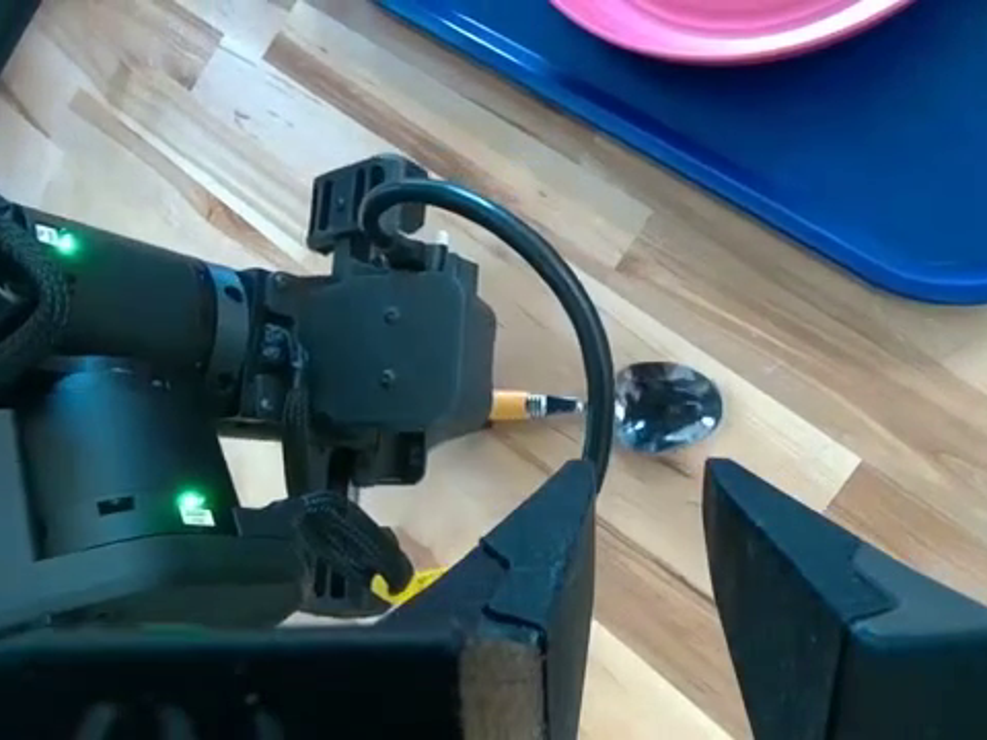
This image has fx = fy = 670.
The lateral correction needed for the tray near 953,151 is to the right.
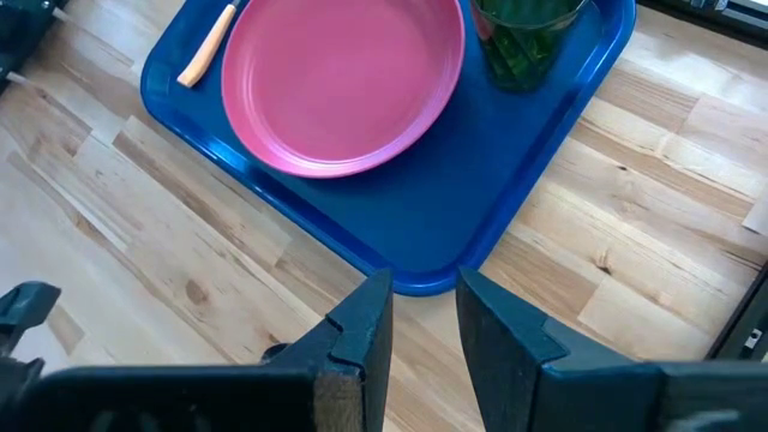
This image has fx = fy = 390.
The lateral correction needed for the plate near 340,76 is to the left.
